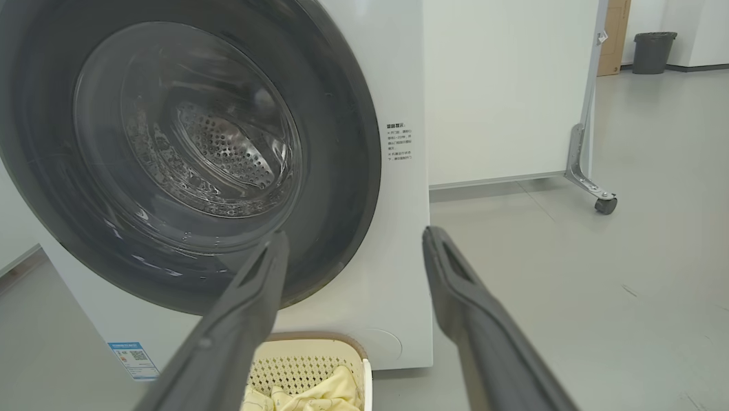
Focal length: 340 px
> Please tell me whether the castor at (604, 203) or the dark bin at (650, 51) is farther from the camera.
The dark bin
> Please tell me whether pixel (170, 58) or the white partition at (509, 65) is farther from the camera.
The white partition at (509, 65)
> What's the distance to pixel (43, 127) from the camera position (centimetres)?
38.4 cm
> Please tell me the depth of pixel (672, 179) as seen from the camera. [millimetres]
1130 mm
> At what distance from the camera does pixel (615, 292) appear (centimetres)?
73.5 cm
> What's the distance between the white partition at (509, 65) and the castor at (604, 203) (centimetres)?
48.4 cm
